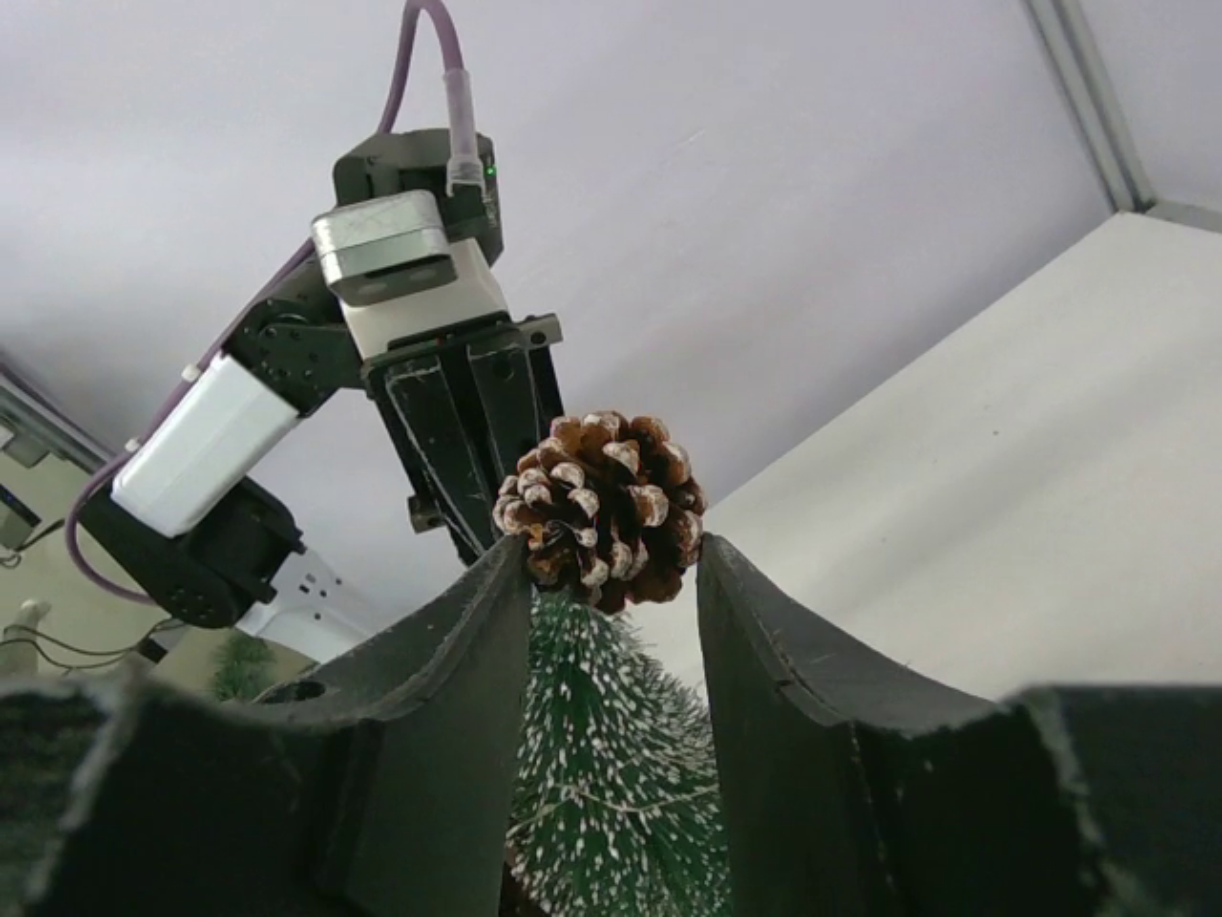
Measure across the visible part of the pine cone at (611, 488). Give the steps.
Physical size: about 3.8 cm
Edges: (574, 595), (636, 418)
Apparent size = sqrt((636 - 574)^2 + (595 - 418)^2) = 188 px
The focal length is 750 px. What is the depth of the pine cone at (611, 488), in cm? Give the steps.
Distance = focal length * physical size / apparent size = 750 * 3.8 / 188 = 15.2 cm
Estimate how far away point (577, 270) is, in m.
0.777
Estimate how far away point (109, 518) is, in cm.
49.3
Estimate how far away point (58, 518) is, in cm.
83.6
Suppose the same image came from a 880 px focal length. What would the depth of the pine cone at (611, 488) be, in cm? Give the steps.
Distance = focal length * physical size / apparent size = 880 * 3.8 / 188 = 17.8 cm
